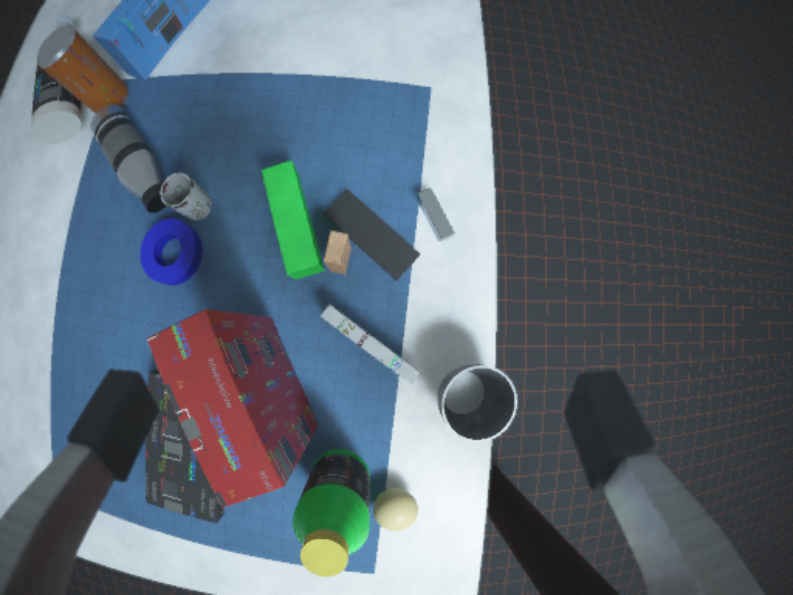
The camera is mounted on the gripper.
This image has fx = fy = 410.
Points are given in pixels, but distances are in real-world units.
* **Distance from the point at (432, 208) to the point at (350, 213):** 3.1 inches
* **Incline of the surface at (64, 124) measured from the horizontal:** 90°
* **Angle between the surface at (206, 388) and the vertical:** 90°
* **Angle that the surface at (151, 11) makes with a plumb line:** 0°
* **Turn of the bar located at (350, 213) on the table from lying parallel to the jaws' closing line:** 43°
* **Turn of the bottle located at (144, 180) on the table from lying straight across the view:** 49°
